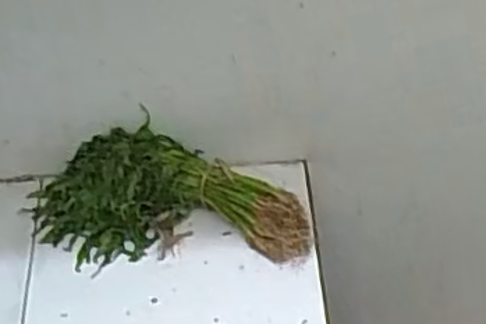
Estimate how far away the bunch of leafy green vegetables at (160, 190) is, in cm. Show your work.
Opposite edges: (24, 210), (299, 199)
True size ~ 28.8 cm
Size in pixels = sqrt((299 - 24)**2 + (210 - 199)**2) = 275 px
Focal length ~ 780 px
Distance = focal length * true size / size in pixels = 780 * 28.8 / 275 = 81.7 cm
